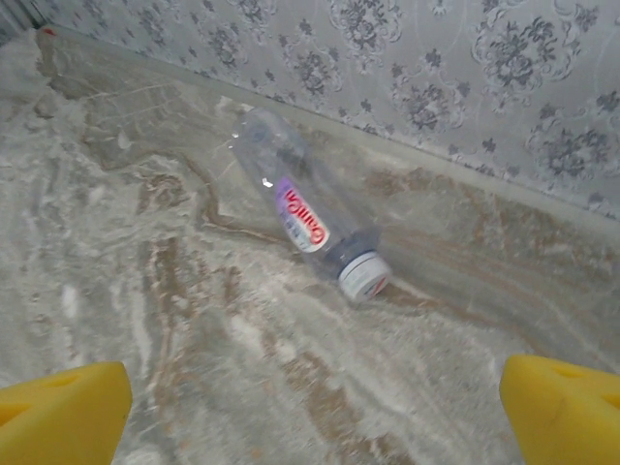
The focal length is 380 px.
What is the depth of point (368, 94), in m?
0.343
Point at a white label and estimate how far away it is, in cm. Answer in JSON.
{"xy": [301, 216], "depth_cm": 25.6}
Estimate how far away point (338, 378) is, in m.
0.248
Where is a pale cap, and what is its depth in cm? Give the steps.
Location: (364, 276)
Edges: (345, 294), (384, 260)
Size in pixels = sqrt((384 - 345)^2 + (294 - 260)^2) = 52 px
Actual size: about 3.3 cm
Depth = focal length * actual size / size in pixels = 380 * 3.3 / 52 = 24.1 cm
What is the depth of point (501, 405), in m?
0.227
